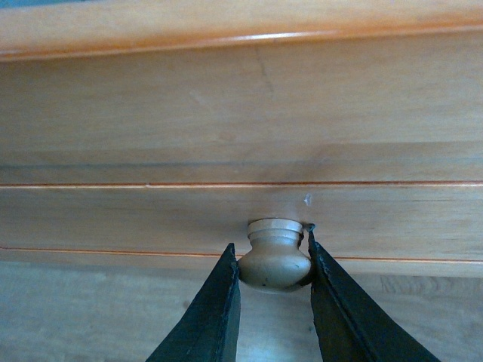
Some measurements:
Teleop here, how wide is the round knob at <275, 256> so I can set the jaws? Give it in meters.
0.018m wide.

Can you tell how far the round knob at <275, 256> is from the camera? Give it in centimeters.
It's roughly 8.4cm from the lens.

